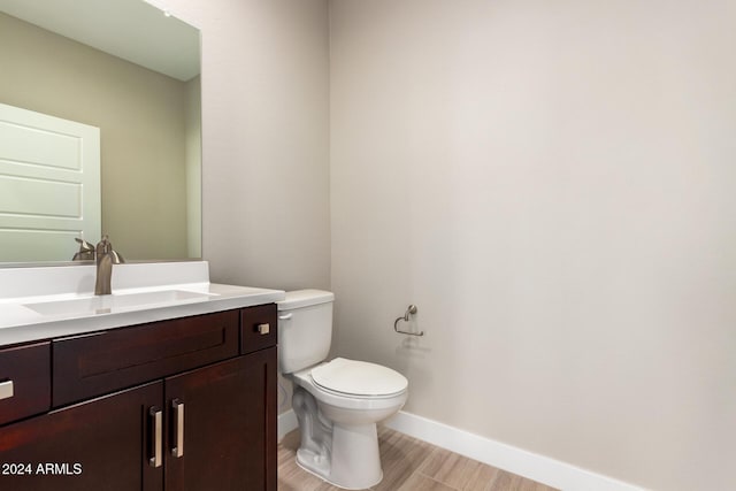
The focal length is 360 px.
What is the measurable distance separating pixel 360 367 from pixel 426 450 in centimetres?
57

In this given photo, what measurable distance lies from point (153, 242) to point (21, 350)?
31.6 inches

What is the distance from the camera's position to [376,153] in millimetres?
2094

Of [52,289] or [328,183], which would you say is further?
[328,183]

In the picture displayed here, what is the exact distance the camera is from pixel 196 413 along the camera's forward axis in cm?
102

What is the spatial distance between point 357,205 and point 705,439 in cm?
182

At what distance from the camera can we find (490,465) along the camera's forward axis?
1.72 metres

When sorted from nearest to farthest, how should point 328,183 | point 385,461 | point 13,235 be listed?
point 13,235 < point 385,461 < point 328,183

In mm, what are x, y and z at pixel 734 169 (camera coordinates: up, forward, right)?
(266, 1270, 1284)

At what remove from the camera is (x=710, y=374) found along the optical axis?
4.29ft

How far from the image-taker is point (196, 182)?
62.6 inches

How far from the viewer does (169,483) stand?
0.96 m

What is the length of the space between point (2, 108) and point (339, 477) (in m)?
1.81

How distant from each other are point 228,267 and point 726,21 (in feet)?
7.07

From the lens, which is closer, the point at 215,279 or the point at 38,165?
the point at 38,165

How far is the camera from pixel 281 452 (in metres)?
1.82

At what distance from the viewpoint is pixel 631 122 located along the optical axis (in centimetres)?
143

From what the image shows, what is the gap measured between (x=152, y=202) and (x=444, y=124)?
140 cm

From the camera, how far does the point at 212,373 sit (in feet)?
3.50

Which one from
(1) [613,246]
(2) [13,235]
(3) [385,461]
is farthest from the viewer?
(3) [385,461]

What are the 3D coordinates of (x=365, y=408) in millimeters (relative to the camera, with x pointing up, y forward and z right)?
(-654, 1450, -12)

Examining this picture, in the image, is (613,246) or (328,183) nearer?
(613,246)

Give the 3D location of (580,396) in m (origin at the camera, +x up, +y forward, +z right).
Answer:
(-0.64, 1.53, 0.90)
